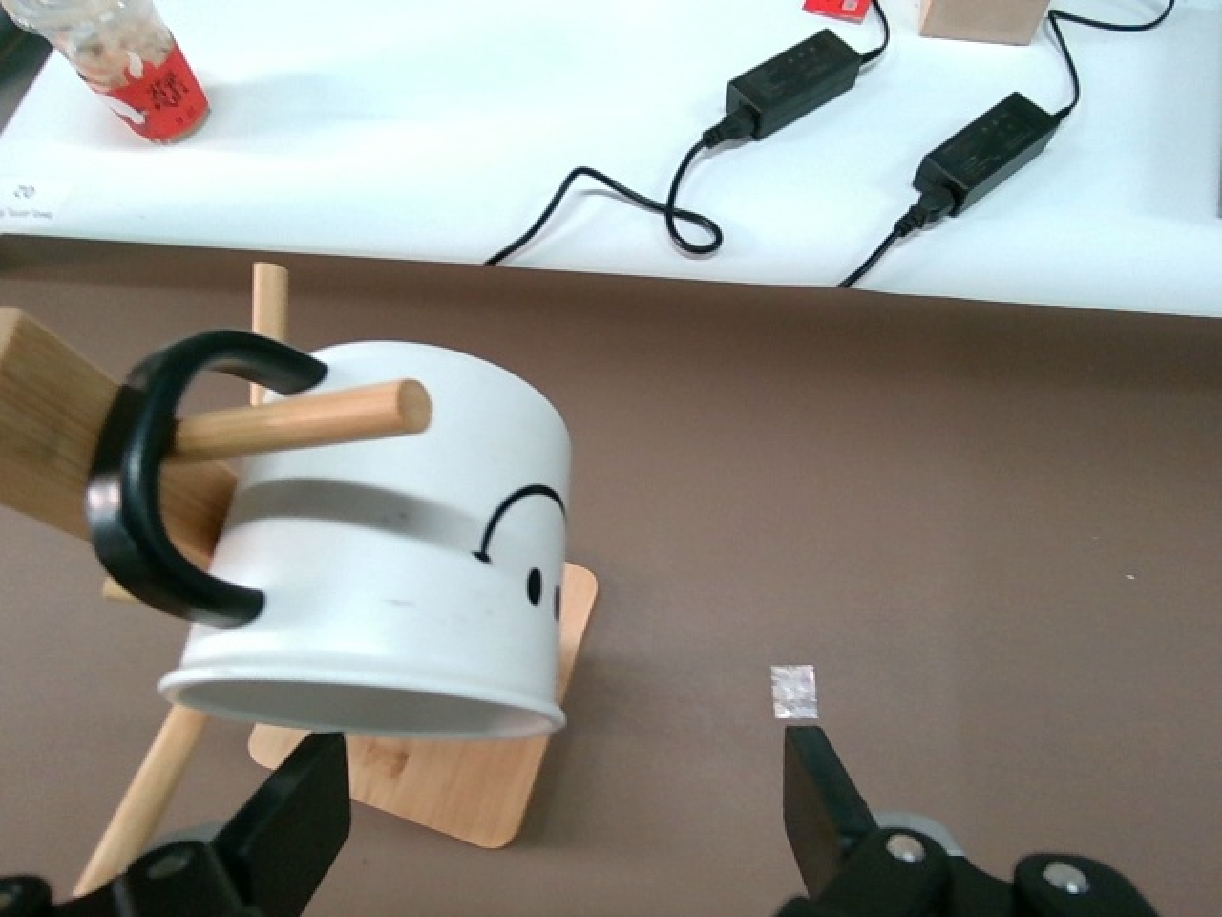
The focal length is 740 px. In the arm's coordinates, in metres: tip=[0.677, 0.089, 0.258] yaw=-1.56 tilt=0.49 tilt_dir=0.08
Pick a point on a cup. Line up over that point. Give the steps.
Cup: at (379, 591)
Where the gripper would land: (622, 766)
Gap right in the picture ~ -0.038 m
Gap up in the picture ~ 0.030 m
Picture right, in the arm's axes = (cos(yaw), sin(yaw)) = (cos(-1.56), sin(-1.56)) = (0.011, -1.000)
Picture up, in the arm's axes = (-sin(yaw), cos(yaw)) = (1.000, 0.011)
Move = gap right * picture right + gap up * picture up = -0.038 * (0.011, -1.000) + 0.030 * (1.000, 0.011) = (0.030, 0.038) m
Goal = tip + move = (0.677, 0.089) + (0.030, 0.038) = (0.707, 0.127) m
Distance to move = sqrt(0.030**2 + 0.038**2) = 0.048 m
Lined up to begin with (within 0.02 m)? 0.048 >= 0.02, so no
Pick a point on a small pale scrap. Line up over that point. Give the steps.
Small pale scrap: at (795, 698)
Where the gripper would land: (622, 766)
Gap right in the picture ~ 0.100 m
Gap up in the picture ~ 0.034 m
Picture right, in the arm's axes = (cos(yaw), sin(yaw)) = (cos(-1.56), sin(-1.56)) = (0.011, -1.000)
Picture up, in the arm's axes = (-sin(yaw), cos(yaw)) = (1.000, 0.011)
Move = gap right * picture right + gap up * picture up = 0.100 * (0.011, -1.000) + 0.034 * (1.000, 0.011) = (0.035, -0.100) m
Goal = tip + move = (0.677, 0.089) + (0.035, -0.100) = (0.712, -0.011) m
Distance to move = sqrt(0.035**2 + (-0.100)**2) = 0.106 m
Lined up to begin with (within 0.02 m)? 0.106 >= 0.02, so no
